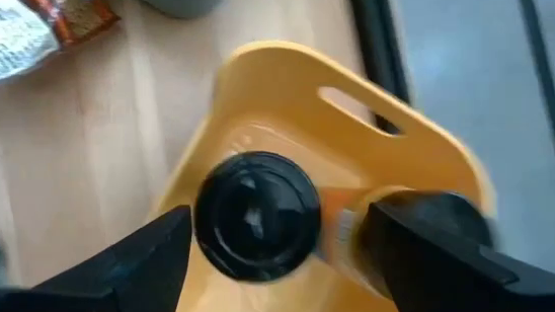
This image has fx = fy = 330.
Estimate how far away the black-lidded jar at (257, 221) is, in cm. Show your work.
True span: about 4.4 cm
Opposite edges: (257, 152), (257, 281)
Apparent span = 281 - 152 = 129 px
Depth = focal length * true span / apparent span = 330 * 4.4 / 129 = 11.3 cm
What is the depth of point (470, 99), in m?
1.181
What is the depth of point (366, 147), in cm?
19.7
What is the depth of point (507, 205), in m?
1.178
